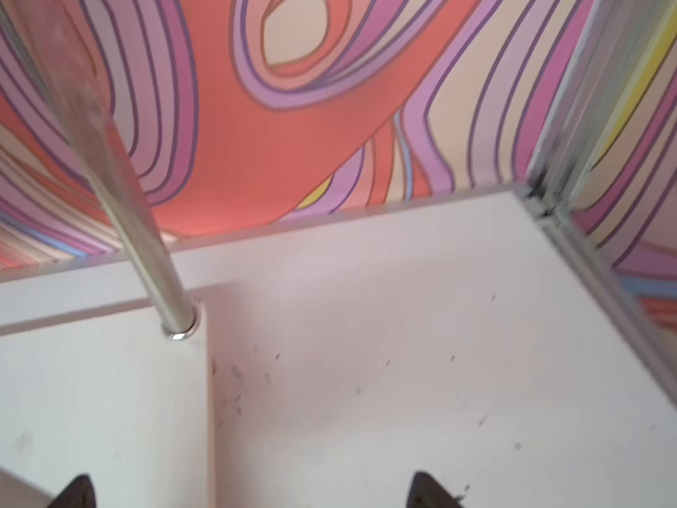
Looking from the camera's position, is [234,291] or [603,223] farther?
[603,223]

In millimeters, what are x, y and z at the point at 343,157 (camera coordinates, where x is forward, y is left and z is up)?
(447, 0, 98)

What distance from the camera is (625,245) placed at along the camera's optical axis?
44.4 centimetres

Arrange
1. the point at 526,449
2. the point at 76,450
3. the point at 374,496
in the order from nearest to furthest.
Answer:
the point at 76,450
the point at 374,496
the point at 526,449

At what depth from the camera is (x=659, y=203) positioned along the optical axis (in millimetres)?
406

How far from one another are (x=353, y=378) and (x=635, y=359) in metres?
0.221

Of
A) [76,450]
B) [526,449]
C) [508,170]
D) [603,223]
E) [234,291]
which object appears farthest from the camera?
[508,170]

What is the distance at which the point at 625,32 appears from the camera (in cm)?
40.1

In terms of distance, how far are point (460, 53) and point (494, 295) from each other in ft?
0.683

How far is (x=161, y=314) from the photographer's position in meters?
0.268

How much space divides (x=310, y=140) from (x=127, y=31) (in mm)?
197

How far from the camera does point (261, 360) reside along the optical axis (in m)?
0.339

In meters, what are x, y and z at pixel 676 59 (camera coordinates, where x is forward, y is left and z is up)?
(0.377, -0.250, 0.138)

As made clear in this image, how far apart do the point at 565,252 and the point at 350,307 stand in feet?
0.737

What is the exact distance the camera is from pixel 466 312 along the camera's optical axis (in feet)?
1.261

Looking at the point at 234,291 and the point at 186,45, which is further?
the point at 234,291

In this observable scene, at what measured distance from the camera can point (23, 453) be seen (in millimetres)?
222

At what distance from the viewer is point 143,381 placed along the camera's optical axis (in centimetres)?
26.0

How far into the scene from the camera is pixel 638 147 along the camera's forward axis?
41.7 cm

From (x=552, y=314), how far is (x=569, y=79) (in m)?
0.216

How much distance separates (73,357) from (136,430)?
0.085m

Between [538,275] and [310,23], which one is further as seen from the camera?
[538,275]

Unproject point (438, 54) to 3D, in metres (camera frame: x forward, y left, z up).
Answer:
(0.395, -0.085, 0.168)
